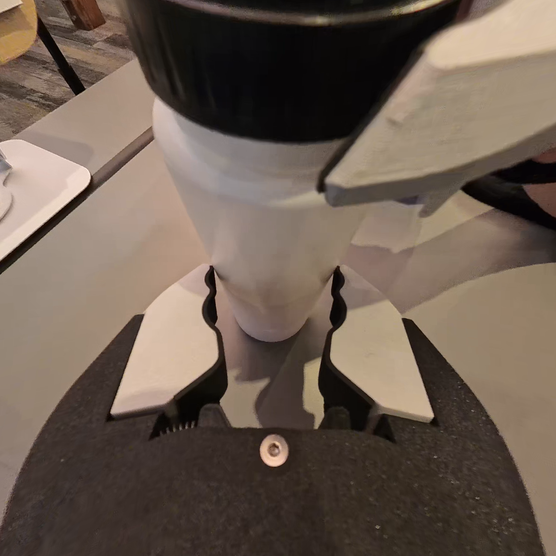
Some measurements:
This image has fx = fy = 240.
[request] Measured from the camera, is the surface at 202,365 farther than the surface at 155,211?
[reply] no
[request] Is the surface at 301,294 farther from the camera than the surface at 550,486?
[reply] no
[request] how far is the surface at 202,365 from the surface at 518,228 in real life
[reply] about 376 mm
[request] What's the depth of the surface at 283,329 in this frame?
[reply] about 167 mm
[request] Compute the norm of the vector from the surface at 301,294 to the surface at 283,329.
[reply] about 62 mm
[request] the depth at the surface at 518,228?
[reply] about 280 mm
